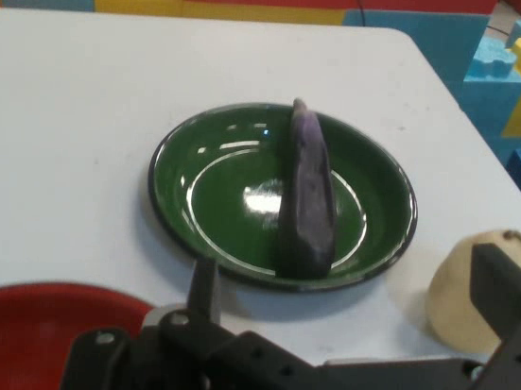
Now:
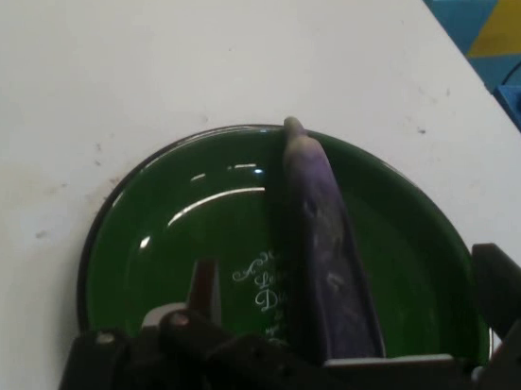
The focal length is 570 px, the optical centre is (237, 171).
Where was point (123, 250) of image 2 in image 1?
[178, 161]
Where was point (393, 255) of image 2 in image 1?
[361, 189]
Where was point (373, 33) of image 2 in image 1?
[377, 69]
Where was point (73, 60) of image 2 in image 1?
[159, 68]
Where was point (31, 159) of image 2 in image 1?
[126, 116]
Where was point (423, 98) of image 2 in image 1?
[407, 110]
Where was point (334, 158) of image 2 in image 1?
[327, 128]
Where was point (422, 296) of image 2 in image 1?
[377, 212]
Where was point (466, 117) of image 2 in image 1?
[439, 124]
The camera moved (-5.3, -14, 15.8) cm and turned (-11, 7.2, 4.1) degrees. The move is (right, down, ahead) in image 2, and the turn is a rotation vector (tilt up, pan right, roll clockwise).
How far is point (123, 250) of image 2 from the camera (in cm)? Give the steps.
Match in image 1: (178, 161)
Lens distortion: small
Without the rotation = (178, 161) rotated by (11, -7.2, -4.1) degrees = (97, 55)
Disparity in y = 55 - 250 = -195 px
Pixels from centre = 55 - 171 = -116 px
Depth = (focal length * move down - pixels from centre * move ahead) / disparity = (570 * (-14) - (-116) * 15.8) / (-195) = (-7980 - (-1832.8)) / (-195) = -6147.2 / (-195) = 31.5 cm
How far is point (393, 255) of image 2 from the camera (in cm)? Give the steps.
Match in image 1: (361, 189)
Lens distortion: small
Without the rotation = (361, 189) rotated by (11, -7.2, -4.1) degrees = (286, 73)
Disparity in y = 73 - 255 = -182 px
Pixels from centre = 73 - 171 = -98 px
Depth = (focal length * move down - pixels from centre * move ahead) / disparity = (570 * (-14) - (-98) * 15.8) / (-182) = (-7980 - (-1548.4)) / (-182) = -6431.6 / (-182) = 35.3 cm
